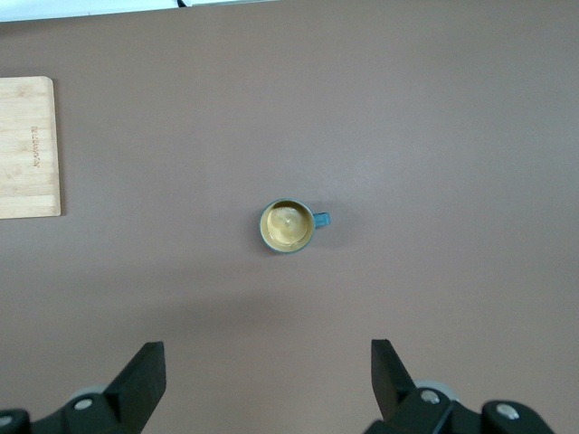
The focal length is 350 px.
Compute the lateral displacement of the cup from the center of the fingertips. Answer in cm. right: 1 cm
if the hand moves 20 cm straight ahead, does it still fall short of the cup
Yes or no? yes
